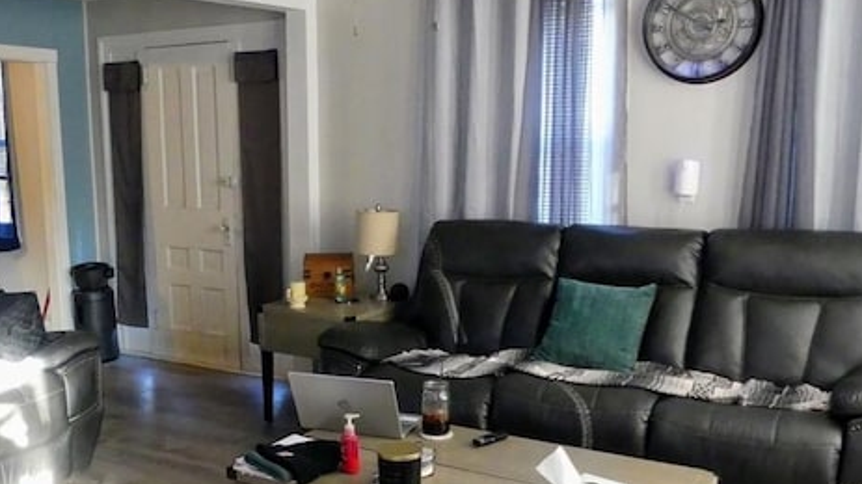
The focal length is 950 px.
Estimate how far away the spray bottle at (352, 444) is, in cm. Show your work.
Edges: (350, 413), (352, 476)
Real span ≈ 17.5 cm
Apparent span = √((352 − 350)² + (476 − 413)²) = 63 px
Distance = focal length × real span ÷ apparent span = 950 × 17.5 ÷ 63 = 263.9 cm
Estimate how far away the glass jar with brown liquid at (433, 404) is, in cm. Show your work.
Edges: (434, 379), (436, 437)
Real span ≈ 18.2 cm
Apparent span = √((436 − 434)² + (437 − 379)²) = 58 px
Distance = focal length × real span ÷ apparent span = 950 × 18.2 ÷ 58 = 298.1 cm
